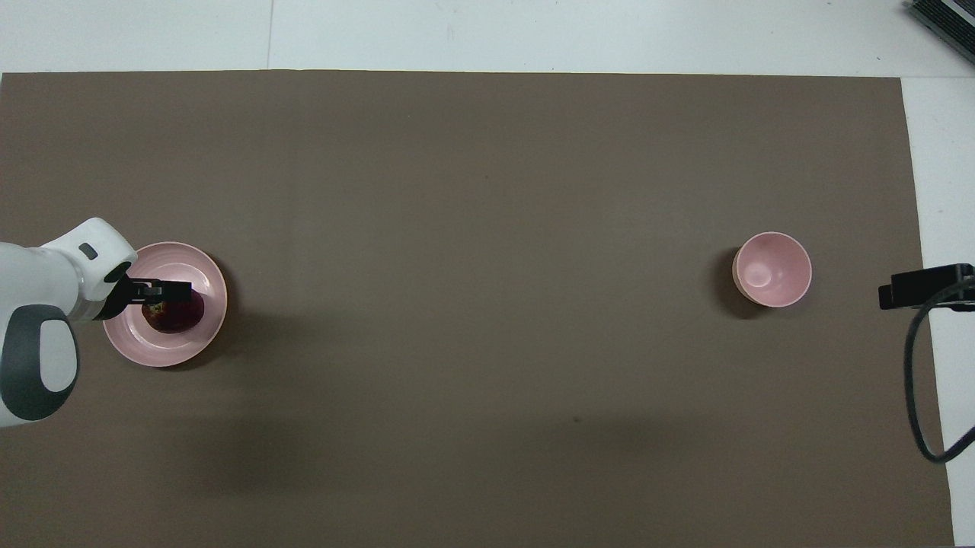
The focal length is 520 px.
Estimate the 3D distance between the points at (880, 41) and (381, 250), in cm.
97.4
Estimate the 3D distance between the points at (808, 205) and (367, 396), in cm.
81.5
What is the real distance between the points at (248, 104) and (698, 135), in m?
0.795
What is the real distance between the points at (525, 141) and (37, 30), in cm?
90.5
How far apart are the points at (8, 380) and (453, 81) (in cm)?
73.6
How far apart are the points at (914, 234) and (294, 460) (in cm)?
110.3
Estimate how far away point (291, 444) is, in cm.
84.0
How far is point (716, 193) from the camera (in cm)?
90.1
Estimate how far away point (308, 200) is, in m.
0.894
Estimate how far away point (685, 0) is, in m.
0.963
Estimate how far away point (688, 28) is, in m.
0.958
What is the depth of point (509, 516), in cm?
82.6
